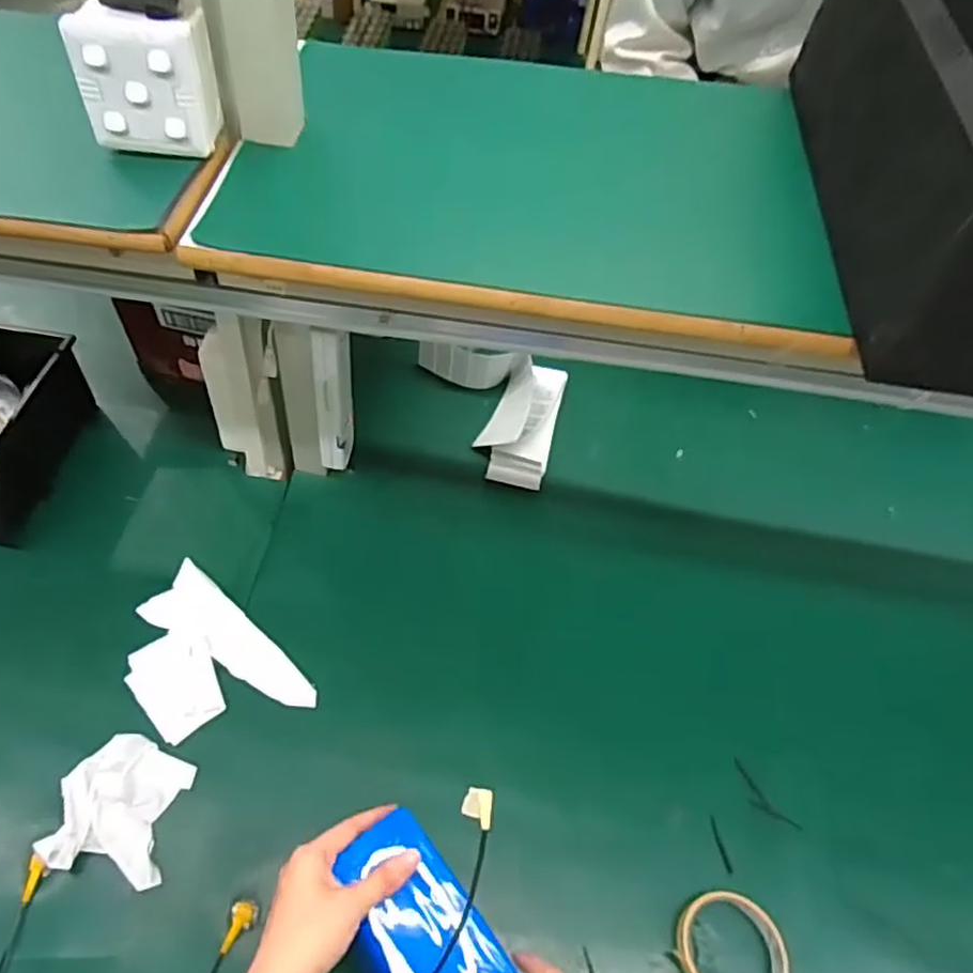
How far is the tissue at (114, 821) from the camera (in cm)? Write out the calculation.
Edge pixels: (114, 735), (70, 868)
Physical size ≈ 13.0 cm
Size in pixels = √((114 − 70)² + (868 − 735)²) = 140 px
Focal length ≈ 710 px
Distance from the camera = focal length × physical size ÷ size in pixels = 710 × 13.0 ÷ 140 = 65.9 cm
